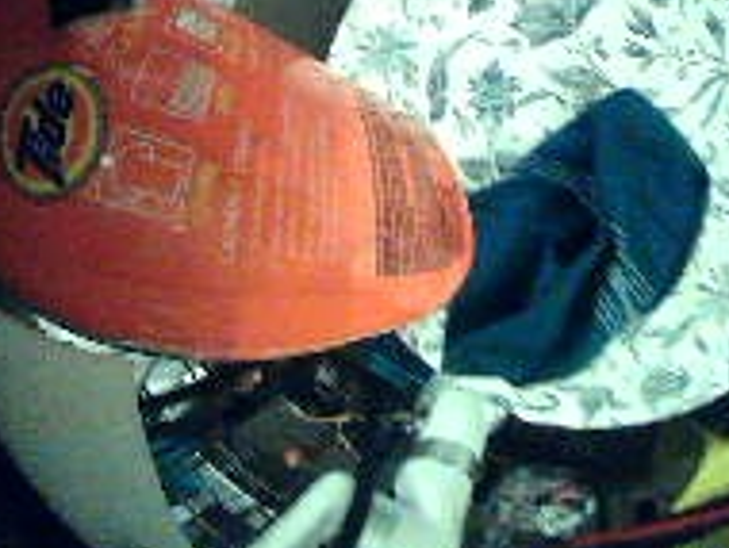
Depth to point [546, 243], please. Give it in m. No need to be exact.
~0.24 m

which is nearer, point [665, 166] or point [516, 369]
point [665, 166]

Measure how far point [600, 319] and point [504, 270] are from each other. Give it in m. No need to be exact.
~0.11 m

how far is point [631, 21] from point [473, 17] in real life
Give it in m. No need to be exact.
~0.21 m

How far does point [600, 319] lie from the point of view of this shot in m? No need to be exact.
~0.22 m

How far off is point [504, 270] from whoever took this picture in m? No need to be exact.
~0.27 m

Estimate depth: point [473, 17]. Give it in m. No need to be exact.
~0.25 m

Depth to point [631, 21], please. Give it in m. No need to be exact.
~0.15 m

